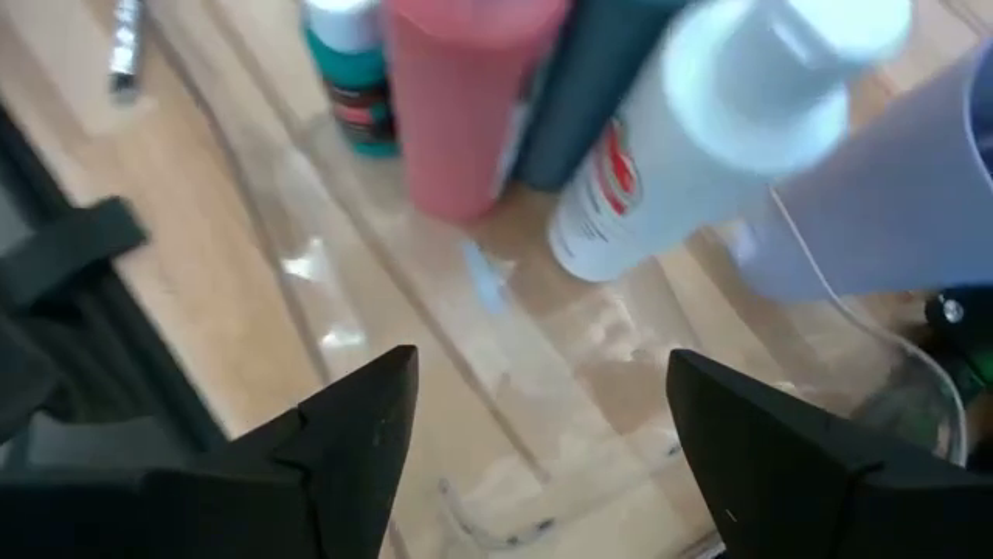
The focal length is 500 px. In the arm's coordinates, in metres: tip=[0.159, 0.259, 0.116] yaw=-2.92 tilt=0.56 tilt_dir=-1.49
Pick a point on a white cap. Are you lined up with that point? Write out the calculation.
White cap: pixel (804, 44)
Where the gripper would land: (493, 376)
Gap right in the picture: about 0.047 m
Gap up in the picture: about 0.061 m
Picture right, in the arm's axes = (cos(yaw), sin(yaw)) = (cos(-2.92), sin(-2.92)) = (-0.976, -0.220)
Picture up, in the arm's axes = (-sin(yaw), cos(yaw)) = (0.220, -0.976)
Move = gap right * picture right + gap up * picture up = 0.047 * (-0.976, -0.220) + 0.061 * (0.220, -0.976) = (-0.032, -0.070) m
Target = tip + move = (0.159, 0.259) + (-0.032, -0.070) = (0.127, 0.189) m
Length of the move = sqrt((-0.032)^2 + (-0.070)^2) = 0.077 m
Lined up (within 0.02 m)? 0.077 >= 0.02, so no
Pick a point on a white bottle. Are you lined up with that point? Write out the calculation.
White bottle: pixel (730, 121)
Where the gripper would land: (493, 376)
Gap right in the picture: about 0.044 m
Gap up in the picture: about 0.057 m
Picture right, in the arm's axes = (cos(yaw), sin(yaw)) = (cos(-2.92), sin(-2.92)) = (-0.976, -0.220)
Picture up, in the arm's axes = (-sin(yaw), cos(yaw)) = (0.220, -0.976)
Move = gap right * picture right + gap up * picture up = 0.044 * (-0.976, -0.220) + 0.057 * (0.220, -0.976) = (-0.030, -0.065) m
Target = tip + move = (0.159, 0.259) + (-0.030, -0.065) = (0.129, 0.194) m
Length of the move = sqrt((-0.030)^2 + (-0.065)^2) = 0.072 m
Lined up (within 0.02 m)? 0.072 >= 0.02, so no
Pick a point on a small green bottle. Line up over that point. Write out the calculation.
Small green bottle: pixel (343, 31)
Where the gripper would land: (493, 376)
Gap right in the picture: about -0.057 m
Gap up in the picture: about 0.107 m
Picture right, in the arm's axes = (cos(yaw), sin(yaw)) = (cos(-2.92), sin(-2.92)) = (-0.976, -0.220)
Picture up, in the arm's axes = (-sin(yaw), cos(yaw)) = (0.220, -0.976)
Move = gap right * picture right + gap up * picture up = -0.057 * (-0.976, -0.220) + 0.107 * (0.220, -0.976) = (0.079, -0.092) m
Target = tip + move = (0.159, 0.259) + (0.079, -0.092) = (0.238, 0.167) m
Length of the move = sqrt(0.079^2 + (-0.092)^2) = 0.121 m
Lined up to begin with (within 0.02 m)? 0.121 >= 0.02, so no
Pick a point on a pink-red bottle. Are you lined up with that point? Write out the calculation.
Pink-red bottle: pixel (467, 45)
Where the gripper would land: (493, 376)
Gap right in the picture: about -0.018 m
Gap up in the picture: about 0.075 m
Picture right, in the arm's axes = (cos(yaw), sin(yaw)) = (cos(-2.92), sin(-2.92)) = (-0.976, -0.220)
Picture up, in the arm's axes = (-sin(yaw), cos(yaw)) = (0.220, -0.976)
Move = gap right * picture right + gap up * picture up = -0.018 * (-0.976, -0.220) + 0.075 * (0.220, -0.976) = (0.034, -0.069) m
Target = tip + move = (0.159, 0.259) + (0.034, -0.069) = (0.193, 0.190) m
Length of the move = sqrt(0.034^2 + (-0.069)^2) = 0.077 m
Lined up (within 0.02 m)? 0.077 >= 0.02, so no
